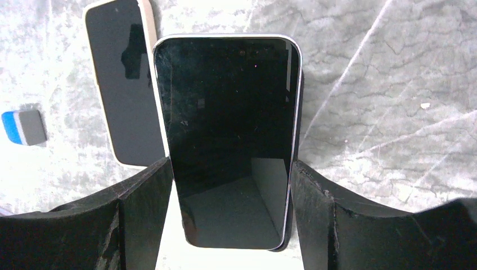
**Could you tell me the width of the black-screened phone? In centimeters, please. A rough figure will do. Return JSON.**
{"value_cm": 7}

